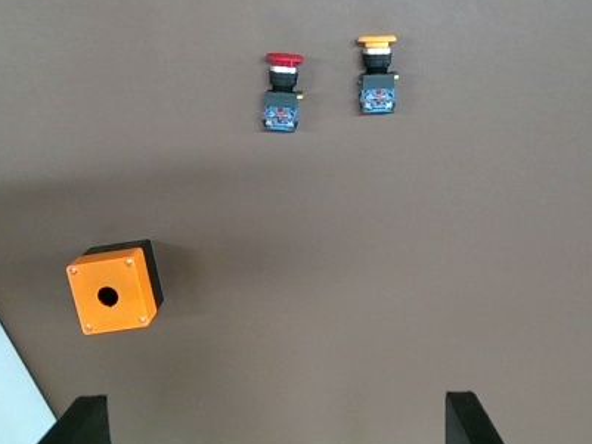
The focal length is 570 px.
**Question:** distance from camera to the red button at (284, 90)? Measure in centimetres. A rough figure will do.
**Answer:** Approximately 58 cm

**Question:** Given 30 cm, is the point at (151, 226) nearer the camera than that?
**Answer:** Nope

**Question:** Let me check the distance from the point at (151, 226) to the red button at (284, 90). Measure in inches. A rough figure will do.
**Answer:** Approximately 8 in

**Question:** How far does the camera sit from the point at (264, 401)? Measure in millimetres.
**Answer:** Approximately 697 mm

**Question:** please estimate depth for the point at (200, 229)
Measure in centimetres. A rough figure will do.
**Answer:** Approximately 64 cm

